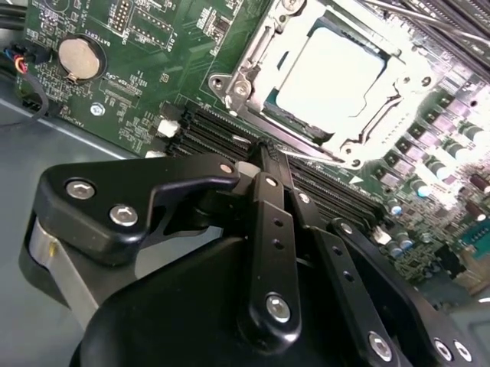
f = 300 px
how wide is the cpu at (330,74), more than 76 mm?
No
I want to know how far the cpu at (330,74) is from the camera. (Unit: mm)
150 mm
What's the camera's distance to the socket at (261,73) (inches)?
6.0 in
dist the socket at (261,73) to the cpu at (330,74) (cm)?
3.4 cm
